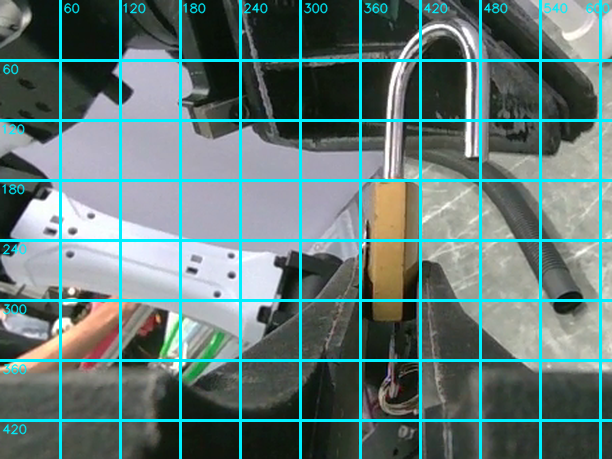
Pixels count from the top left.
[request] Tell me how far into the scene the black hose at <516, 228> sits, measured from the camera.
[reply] 0.467 meters
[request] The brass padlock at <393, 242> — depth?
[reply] 0.127 meters
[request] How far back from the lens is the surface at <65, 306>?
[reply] 1.423 meters
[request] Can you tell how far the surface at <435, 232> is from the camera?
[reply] 0.608 meters
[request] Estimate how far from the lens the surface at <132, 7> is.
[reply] 0.210 meters
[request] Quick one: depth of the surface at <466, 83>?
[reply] 0.118 meters
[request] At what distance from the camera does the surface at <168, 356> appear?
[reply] 1.125 meters
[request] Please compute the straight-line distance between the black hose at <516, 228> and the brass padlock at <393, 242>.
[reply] 0.374 meters
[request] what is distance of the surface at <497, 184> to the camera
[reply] 0.517 meters
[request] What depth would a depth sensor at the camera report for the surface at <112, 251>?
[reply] 0.466 meters
